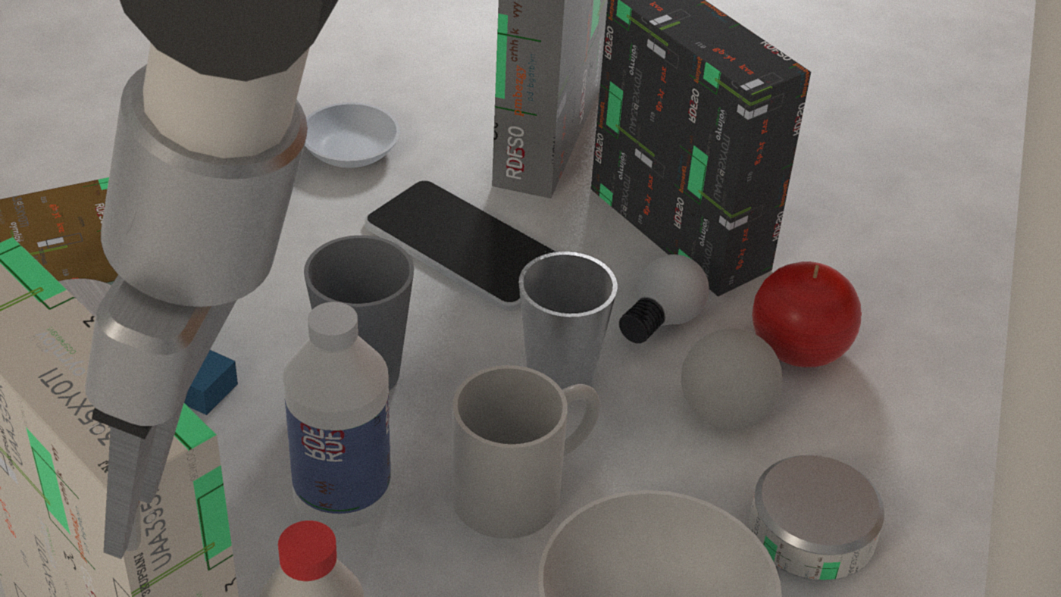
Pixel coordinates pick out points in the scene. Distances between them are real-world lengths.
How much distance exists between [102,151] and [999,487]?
0.951m

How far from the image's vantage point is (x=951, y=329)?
1.182 m

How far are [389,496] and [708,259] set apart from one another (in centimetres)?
32.6

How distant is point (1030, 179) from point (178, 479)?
41.9 centimetres

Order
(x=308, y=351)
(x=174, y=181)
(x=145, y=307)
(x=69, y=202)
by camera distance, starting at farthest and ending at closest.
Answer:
1. (x=69, y=202)
2. (x=308, y=351)
3. (x=145, y=307)
4. (x=174, y=181)

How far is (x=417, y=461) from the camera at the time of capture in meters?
1.056

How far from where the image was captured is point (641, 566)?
38.85 inches

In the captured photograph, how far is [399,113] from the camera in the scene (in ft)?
4.478

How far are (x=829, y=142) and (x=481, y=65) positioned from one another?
32.8cm

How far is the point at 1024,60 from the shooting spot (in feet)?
4.847

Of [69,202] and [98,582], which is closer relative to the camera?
[98,582]

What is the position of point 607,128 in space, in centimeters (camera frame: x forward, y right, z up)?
(123.7, 6.2, 13.8)

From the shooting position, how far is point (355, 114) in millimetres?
1335

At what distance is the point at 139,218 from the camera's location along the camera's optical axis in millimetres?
499

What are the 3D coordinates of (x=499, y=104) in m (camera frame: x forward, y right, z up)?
(1.234, -0.025, 0.157)

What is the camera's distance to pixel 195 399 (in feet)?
3.527

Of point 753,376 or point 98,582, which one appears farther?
point 753,376
